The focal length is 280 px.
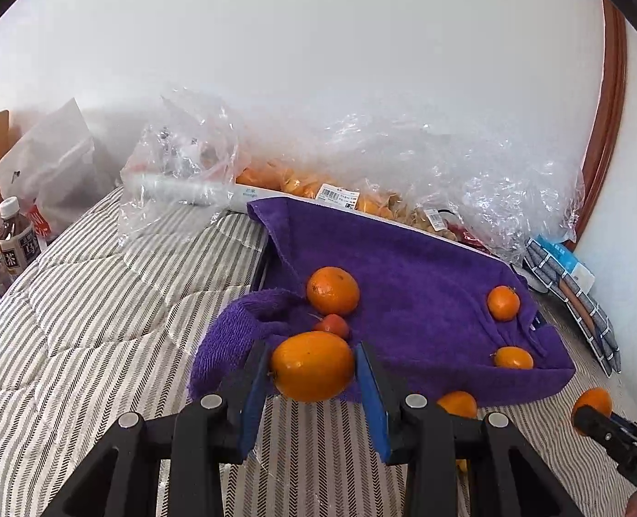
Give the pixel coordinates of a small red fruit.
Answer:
(332, 324)

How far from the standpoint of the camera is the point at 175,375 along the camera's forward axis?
0.145 metres

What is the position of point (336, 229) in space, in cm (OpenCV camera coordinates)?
(2.0, -3.3, 31.5)

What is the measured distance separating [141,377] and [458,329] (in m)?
0.268

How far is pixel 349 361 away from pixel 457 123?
1.609 ft

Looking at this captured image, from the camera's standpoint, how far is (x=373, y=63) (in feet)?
1.233

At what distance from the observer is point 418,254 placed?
33.4 cm

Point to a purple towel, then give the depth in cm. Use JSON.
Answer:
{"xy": [409, 279], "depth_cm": 29.7}

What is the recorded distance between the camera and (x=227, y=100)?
15.49 inches

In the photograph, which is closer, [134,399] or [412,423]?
[412,423]

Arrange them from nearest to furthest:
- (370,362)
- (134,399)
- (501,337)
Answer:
(370,362) < (134,399) < (501,337)

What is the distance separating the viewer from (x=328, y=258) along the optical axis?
28.7 centimetres

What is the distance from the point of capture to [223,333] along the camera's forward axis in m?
0.138

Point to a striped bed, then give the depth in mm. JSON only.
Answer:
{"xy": [88, 324], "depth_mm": 148}

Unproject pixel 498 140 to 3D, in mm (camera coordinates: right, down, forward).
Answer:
(330, -222, 406)

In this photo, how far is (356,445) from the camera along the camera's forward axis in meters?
0.137

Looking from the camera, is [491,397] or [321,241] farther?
[321,241]

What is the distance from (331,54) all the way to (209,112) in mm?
258

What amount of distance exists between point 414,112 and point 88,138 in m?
0.543

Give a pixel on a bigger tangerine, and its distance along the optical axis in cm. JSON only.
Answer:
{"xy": [333, 290], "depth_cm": 20.8}

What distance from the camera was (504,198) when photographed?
0.377 m
